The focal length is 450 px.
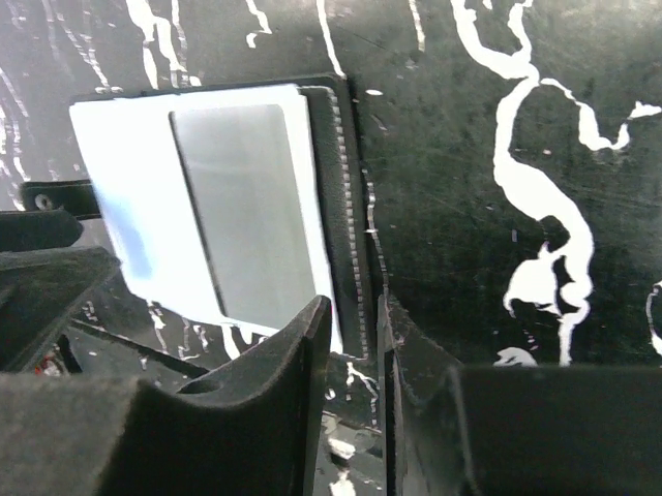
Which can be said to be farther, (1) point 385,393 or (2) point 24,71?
(2) point 24,71

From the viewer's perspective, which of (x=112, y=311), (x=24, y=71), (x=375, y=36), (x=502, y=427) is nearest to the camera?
(x=502, y=427)

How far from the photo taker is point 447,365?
8.6cm

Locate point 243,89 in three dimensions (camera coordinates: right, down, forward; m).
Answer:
(-0.028, -0.051, 0.148)

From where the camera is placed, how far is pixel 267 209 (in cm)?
15.9

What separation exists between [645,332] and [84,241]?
284 mm

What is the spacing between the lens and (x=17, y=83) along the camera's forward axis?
26.2cm

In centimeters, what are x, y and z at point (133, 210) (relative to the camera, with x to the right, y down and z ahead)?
(-8.7, -1.7, 20.9)

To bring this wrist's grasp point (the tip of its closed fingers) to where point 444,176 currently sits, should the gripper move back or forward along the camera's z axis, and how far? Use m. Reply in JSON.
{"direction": "back", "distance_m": 0.022}

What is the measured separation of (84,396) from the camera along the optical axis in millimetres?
35

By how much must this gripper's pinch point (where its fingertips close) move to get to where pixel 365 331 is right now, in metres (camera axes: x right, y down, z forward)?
(0.006, 0.012, 0.016)

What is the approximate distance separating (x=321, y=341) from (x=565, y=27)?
0.336 ft

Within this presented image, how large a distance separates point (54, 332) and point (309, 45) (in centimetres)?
14.2

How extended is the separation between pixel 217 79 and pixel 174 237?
6.9 cm

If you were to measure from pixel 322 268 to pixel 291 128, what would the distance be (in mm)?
48

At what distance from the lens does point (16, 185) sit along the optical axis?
318 millimetres

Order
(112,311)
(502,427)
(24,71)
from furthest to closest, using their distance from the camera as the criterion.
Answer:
(112,311) → (24,71) → (502,427)

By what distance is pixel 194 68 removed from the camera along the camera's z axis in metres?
0.173

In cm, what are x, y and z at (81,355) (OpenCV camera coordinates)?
(-20.1, 8.8, 38.1)

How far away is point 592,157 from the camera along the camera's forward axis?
10.1 centimetres

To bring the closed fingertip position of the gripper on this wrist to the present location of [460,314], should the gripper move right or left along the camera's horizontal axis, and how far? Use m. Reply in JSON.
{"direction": "right", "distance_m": 0.035}

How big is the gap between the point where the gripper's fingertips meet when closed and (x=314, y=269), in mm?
19

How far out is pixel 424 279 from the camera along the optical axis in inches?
5.66

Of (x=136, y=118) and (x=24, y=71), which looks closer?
(x=136, y=118)

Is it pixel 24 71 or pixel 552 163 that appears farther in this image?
pixel 24 71

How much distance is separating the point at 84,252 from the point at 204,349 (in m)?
0.091

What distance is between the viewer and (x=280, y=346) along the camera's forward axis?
0.332 ft
